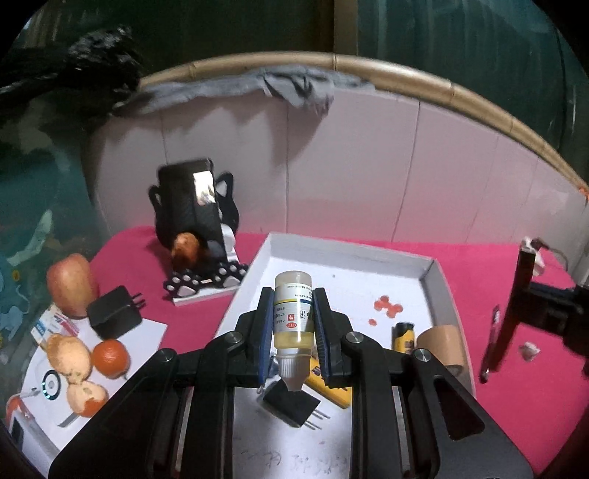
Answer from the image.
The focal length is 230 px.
From this vantage point, how far off is pixel [237, 93]? Give it in cm. A rough figure will do. -> It's roughly 25 cm from the lens.
Could you estimate how far pixel [352, 361] is from the camera? Give it in cm. A rough figure will do. -> Looks like 7 cm.
Can you measure pixel [352, 361] to pixel [237, 93]? Give it in cm. A rough figure will do. -> The distance is about 32 cm.
Find the depth of pixel [137, 129]. Give it in cm. A rough figure will do. -> Approximately 27 cm.
What's the as-the-crow-flies distance from pixel [300, 208] to pixel [272, 238]? Give it in cm. A rough figure will do. -> My estimate is 8 cm.
More than 50 cm between the camera and pixel [351, 134]? -> no
I want to know how far pixel [137, 129] is from pixel [434, 206]. Give it in cm. A rough figure will do. -> I get 53 cm.
How far away from the viewer does pixel [272, 238] sit? Give it in cm. A rough figure will do. -> That's 32 cm.
